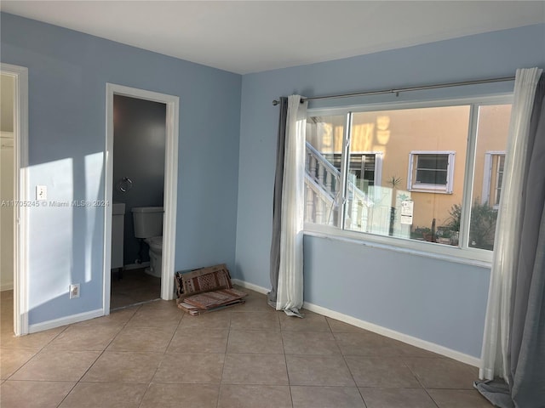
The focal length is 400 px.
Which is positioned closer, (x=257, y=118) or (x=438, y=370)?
(x=438, y=370)

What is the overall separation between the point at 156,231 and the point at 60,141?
6.70 ft

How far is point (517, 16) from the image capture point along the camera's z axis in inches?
97.0

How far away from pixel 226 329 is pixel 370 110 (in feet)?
7.36

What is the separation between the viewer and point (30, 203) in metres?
2.96

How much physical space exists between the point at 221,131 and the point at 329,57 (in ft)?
4.53

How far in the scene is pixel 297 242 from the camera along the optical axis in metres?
3.76

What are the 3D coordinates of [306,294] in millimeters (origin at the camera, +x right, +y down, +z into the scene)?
(337, 886, 3877)

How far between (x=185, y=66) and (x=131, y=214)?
2037 mm

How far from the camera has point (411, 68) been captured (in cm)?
312

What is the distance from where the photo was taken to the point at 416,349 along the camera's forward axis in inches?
122

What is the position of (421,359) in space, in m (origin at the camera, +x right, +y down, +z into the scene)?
(1.10, 1.15, 2.93)

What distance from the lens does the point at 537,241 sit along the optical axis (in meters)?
2.37

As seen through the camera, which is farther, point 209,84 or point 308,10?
point 209,84

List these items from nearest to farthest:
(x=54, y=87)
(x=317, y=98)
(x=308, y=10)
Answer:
(x=308, y=10)
(x=54, y=87)
(x=317, y=98)

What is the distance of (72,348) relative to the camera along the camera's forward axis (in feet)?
9.37

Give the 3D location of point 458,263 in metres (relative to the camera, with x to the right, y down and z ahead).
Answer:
(1.36, 0.43, 2.90)

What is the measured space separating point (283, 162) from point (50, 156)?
1.95m

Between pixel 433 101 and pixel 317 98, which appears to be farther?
pixel 317 98

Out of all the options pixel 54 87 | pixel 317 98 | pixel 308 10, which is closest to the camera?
pixel 308 10

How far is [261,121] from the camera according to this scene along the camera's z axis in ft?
13.8

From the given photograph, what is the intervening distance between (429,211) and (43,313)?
3141 mm

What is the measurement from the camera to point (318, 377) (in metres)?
2.64
